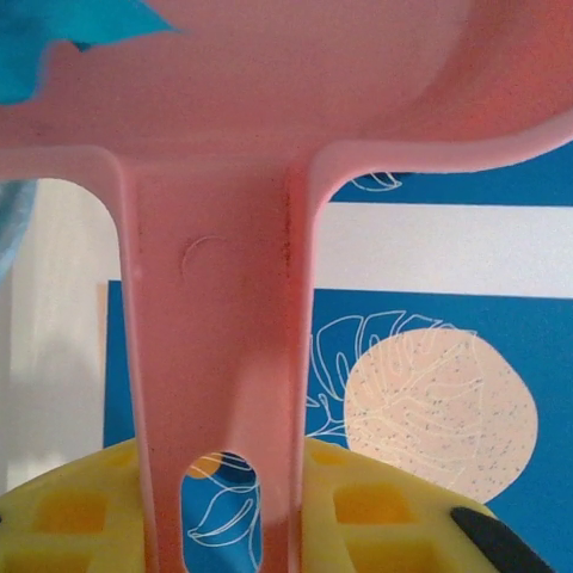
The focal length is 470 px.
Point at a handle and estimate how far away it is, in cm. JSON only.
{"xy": [217, 238], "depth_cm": 6.6}
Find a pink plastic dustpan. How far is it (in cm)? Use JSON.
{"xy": [214, 134], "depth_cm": 9.2}
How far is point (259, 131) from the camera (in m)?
0.092
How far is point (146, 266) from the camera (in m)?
0.067
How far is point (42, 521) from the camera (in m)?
0.069
